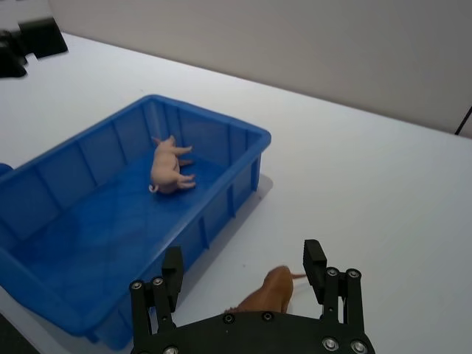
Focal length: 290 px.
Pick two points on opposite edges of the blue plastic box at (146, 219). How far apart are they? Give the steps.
Real size: about 18.0 cm
Opposite edges: (57, 145), (195, 261)
Size in the image = sqrt((195 - 57)^2 + (261 - 145)^2) = 180 px
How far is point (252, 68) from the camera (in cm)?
56.1
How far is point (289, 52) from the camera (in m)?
0.504
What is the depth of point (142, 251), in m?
0.281
